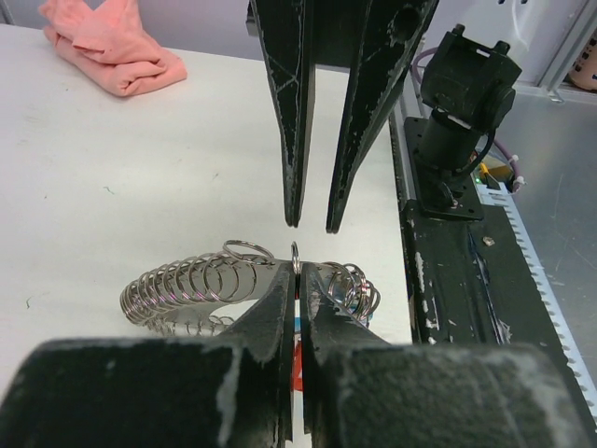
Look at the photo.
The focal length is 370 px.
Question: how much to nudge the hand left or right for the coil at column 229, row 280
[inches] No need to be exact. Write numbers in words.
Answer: Left by one inch

